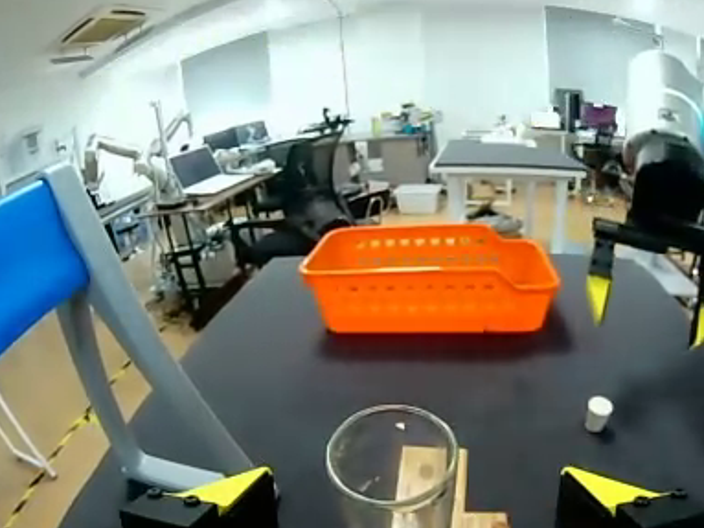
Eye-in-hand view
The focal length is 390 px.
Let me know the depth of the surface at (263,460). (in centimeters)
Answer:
Approximately 30.2 centimeters
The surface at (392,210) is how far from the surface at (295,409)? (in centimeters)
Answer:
Approximately 356.2 centimeters
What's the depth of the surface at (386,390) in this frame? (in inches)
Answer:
Approximately 14.3 inches
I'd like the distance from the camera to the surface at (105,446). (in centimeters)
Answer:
Approximately 135.1 centimeters
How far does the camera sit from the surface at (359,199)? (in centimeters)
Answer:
Approximately 200.6 centimeters
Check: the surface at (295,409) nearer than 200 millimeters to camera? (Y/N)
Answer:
N
